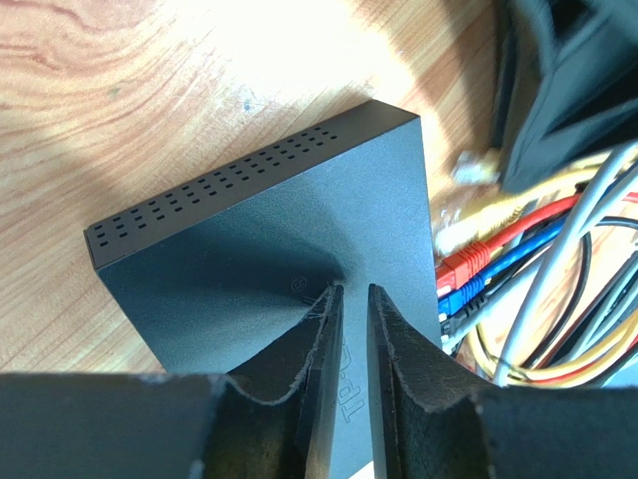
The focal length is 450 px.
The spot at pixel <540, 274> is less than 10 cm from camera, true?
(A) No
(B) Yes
(A)

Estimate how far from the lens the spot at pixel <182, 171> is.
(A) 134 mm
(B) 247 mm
(A)

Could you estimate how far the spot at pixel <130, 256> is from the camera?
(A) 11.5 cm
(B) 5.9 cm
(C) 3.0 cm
(A)

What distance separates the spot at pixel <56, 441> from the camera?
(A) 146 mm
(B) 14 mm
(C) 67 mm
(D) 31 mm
(D)

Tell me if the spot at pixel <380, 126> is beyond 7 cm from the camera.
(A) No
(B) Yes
(B)

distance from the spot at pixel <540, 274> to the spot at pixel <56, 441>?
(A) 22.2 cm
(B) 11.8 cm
(A)

